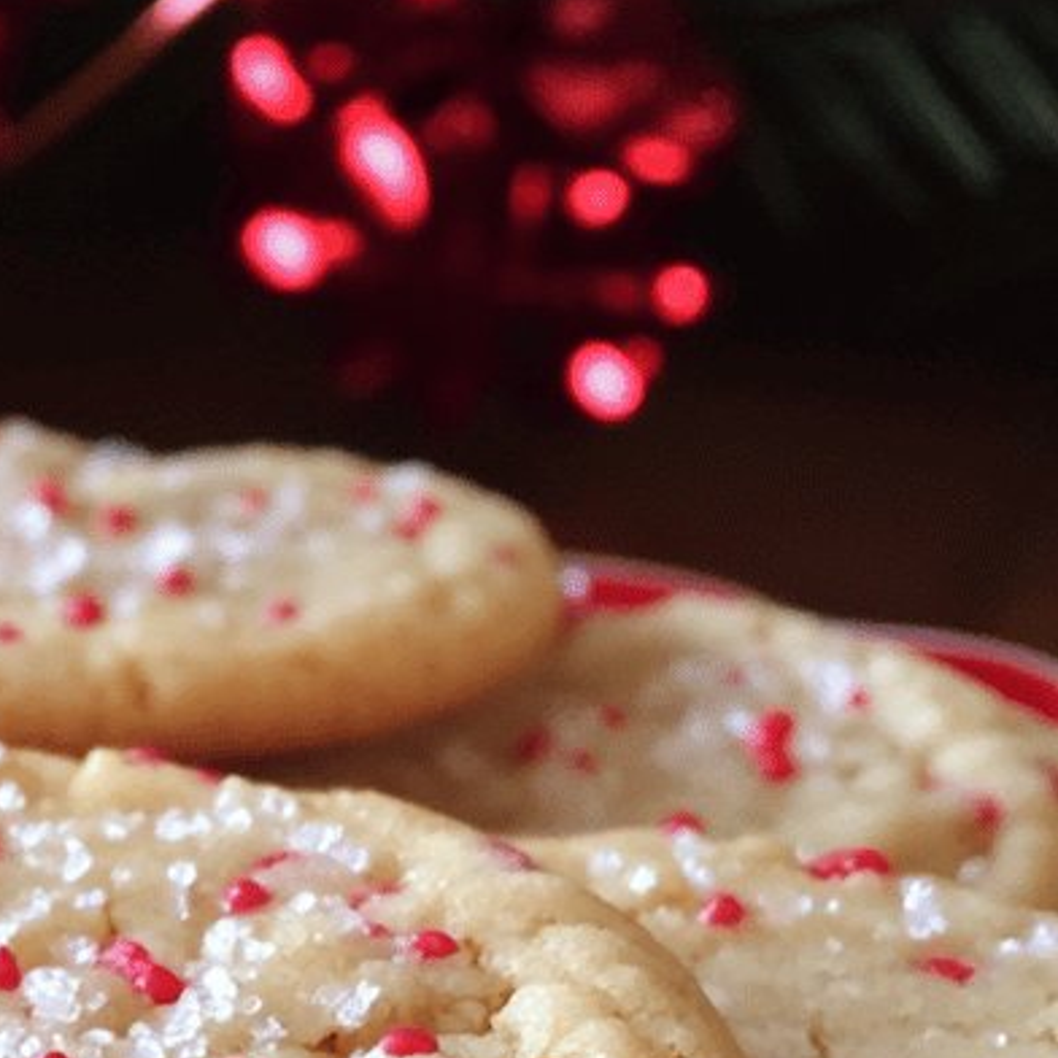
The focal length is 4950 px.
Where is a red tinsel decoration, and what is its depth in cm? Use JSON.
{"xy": [476, 171], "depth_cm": 38.5}
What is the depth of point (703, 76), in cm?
37.9
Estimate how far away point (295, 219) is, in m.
0.394
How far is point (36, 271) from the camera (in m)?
0.459
